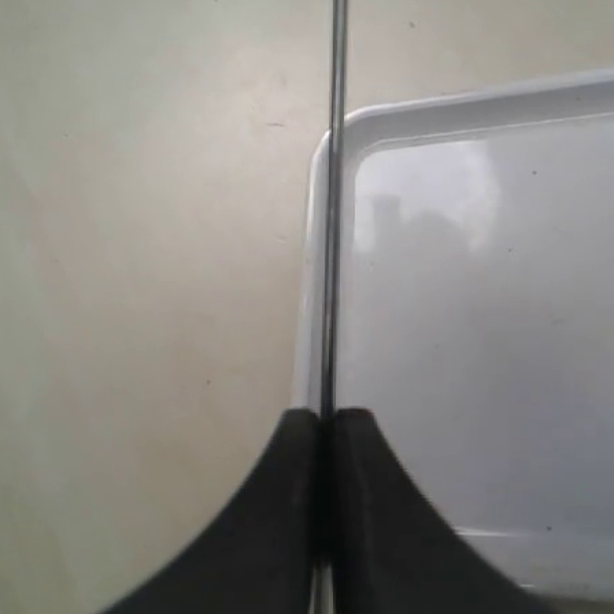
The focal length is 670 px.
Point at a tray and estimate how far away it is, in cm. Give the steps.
Location: (557, 285)
Endpoints: (554, 80), (554, 594)
Size in pixels = 594 − 80 = 514 px
Physical size ≈ 19.4 cm
Distance = focal length × physical size / size in pixels = 670 × 19.4 / 514 = 25.3 cm
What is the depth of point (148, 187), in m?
0.35
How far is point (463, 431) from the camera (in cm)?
25.4
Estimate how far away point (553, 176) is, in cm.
27.5
